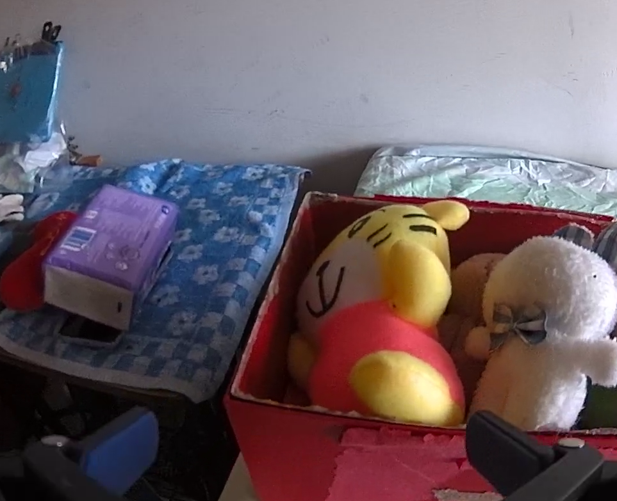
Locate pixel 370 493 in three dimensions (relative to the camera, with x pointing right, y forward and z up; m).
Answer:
(0.033, 0.234, -0.132)

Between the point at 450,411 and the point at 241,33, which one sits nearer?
the point at 450,411

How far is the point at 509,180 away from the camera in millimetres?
606

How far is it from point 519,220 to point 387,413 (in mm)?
194

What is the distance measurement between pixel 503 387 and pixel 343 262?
114 mm

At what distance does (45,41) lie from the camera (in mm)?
704

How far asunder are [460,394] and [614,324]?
93 mm

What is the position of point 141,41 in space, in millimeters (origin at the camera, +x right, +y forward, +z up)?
(-277, 710, 354)

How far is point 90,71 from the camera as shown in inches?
29.94

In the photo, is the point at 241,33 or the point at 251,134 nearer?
the point at 241,33

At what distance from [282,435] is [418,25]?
0.58m

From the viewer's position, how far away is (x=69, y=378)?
0.42 m

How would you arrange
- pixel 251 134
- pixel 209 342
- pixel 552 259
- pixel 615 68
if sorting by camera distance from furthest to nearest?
pixel 251 134
pixel 615 68
pixel 209 342
pixel 552 259

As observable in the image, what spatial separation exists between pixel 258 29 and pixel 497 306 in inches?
22.84

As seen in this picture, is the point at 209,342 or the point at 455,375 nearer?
the point at 455,375

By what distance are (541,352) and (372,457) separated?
95mm

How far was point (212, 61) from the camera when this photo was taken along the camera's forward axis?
2.315 feet

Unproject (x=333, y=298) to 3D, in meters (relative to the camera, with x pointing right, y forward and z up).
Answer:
(0.014, 0.268, -0.027)

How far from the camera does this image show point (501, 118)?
63.7cm

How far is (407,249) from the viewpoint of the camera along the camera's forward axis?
241mm

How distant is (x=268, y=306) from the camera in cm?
25.6

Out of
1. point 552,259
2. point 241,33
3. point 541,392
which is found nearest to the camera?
point 541,392

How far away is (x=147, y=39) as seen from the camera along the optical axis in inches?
27.75
